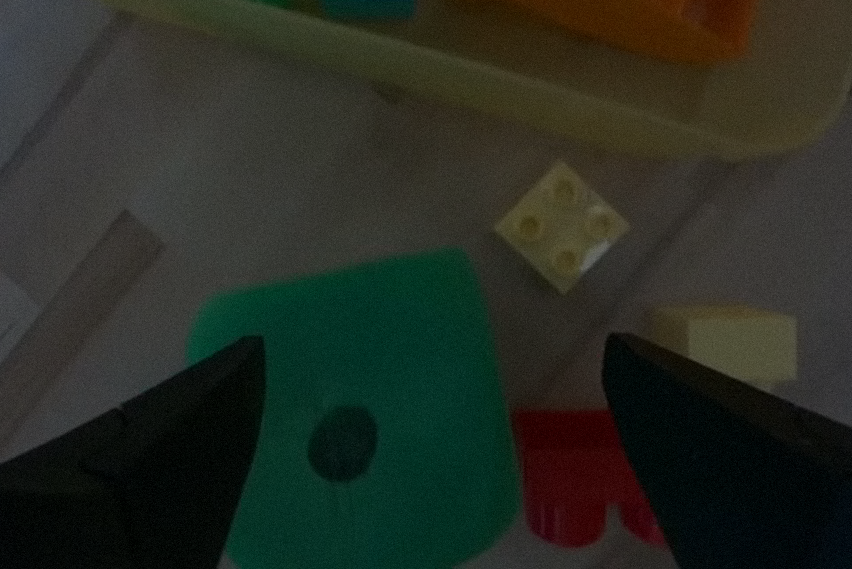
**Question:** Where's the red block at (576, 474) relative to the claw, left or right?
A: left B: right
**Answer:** B

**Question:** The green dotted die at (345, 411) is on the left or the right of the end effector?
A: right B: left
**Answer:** B

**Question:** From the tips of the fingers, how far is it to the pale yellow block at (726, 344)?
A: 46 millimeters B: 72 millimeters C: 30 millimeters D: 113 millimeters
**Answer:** D

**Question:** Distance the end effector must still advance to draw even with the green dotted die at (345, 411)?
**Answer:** 14 millimeters

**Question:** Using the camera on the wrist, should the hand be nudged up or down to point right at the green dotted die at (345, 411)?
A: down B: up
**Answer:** A

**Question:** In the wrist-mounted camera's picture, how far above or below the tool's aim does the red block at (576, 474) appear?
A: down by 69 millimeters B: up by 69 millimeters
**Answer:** A

